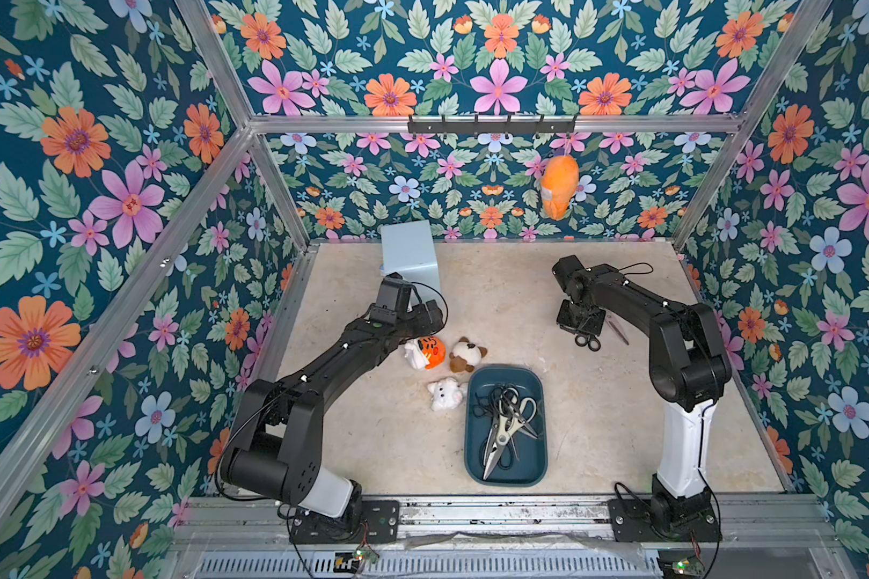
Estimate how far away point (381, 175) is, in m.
1.089
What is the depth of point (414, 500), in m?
0.783
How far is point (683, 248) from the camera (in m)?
1.249
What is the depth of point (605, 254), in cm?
122.2
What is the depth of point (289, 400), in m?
0.479
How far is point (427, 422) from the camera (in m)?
0.878
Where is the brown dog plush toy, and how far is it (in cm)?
(465, 356), 94.6 cm
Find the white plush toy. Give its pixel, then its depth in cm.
(447, 394), 87.9 cm
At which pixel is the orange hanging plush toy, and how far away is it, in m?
(560, 175), 0.985 m
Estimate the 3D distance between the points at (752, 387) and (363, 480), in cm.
93.4
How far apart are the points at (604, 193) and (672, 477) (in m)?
0.759
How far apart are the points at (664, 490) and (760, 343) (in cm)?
49.2
